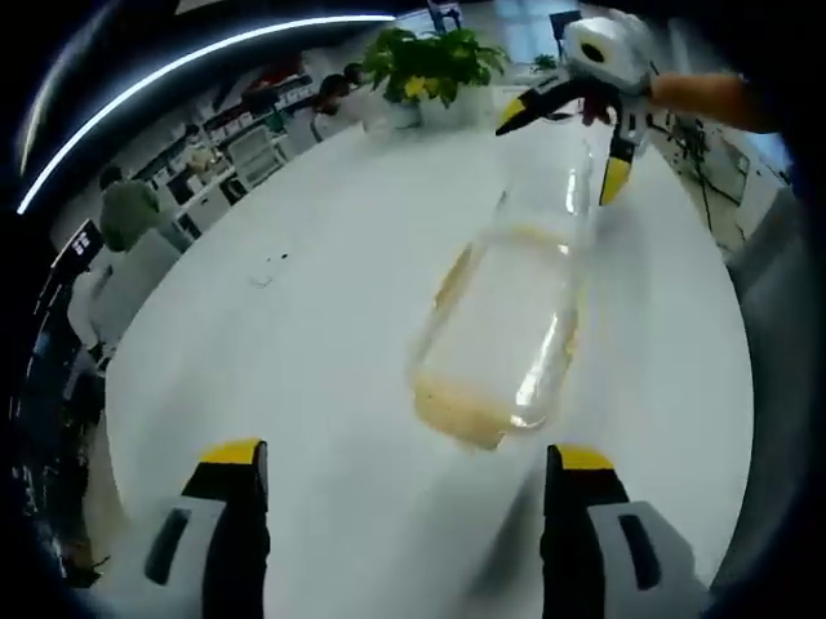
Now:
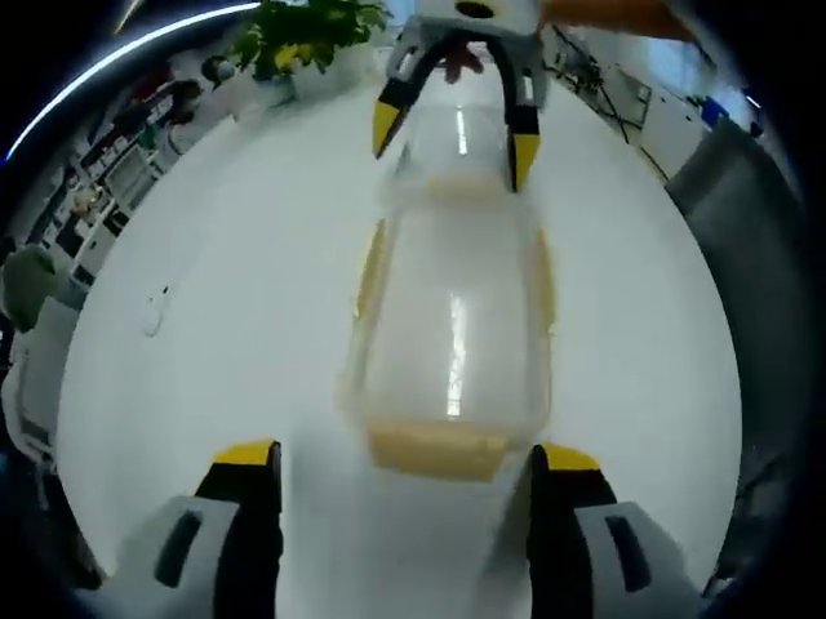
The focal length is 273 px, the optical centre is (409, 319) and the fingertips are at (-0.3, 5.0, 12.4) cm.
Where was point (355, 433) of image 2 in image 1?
[409, 397]
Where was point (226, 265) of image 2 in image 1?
[341, 249]
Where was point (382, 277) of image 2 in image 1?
[460, 285]
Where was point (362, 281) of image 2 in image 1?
[443, 284]
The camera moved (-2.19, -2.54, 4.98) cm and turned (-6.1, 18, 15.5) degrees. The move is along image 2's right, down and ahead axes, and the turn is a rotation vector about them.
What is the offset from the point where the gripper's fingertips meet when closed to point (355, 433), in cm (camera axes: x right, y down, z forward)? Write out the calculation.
In image 1: (409, 397)
Lens distortion: too large to triangulate
Depth by eye ≈ 13.6 cm
Right of the camera ≈ -2.9 cm
Down from the camera ≈ 6.2 cm
Offset = (right, down, depth) - fingertips = (-2.9, 6.2, 13.6) - (-0.3, 5.0, 12.4) = (-2.6, 1.2, 1.2) cm
Is that point where the fingertips would close? maybe
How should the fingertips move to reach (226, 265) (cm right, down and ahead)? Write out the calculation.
In image 1: (341, 249)
Lens distortion: too large to triangulate
Depth by eye ≈ 21.5 cm
Right of the camera ≈ -17.6 cm
Down from the camera ≈ -5.2 cm
Offset = (right, down, depth) - fingertips = (-17.6, -5.2, 21.5) - (-0.3, 5.0, 12.4) = (-17.3, -10.2, 9.1) cm
Is that point where the fingertips would close? no
